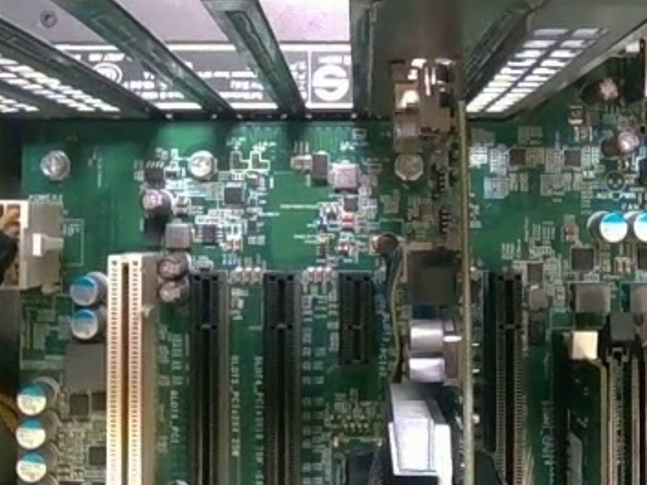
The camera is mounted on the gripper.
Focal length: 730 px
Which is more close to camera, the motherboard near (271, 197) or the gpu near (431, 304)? The gpu
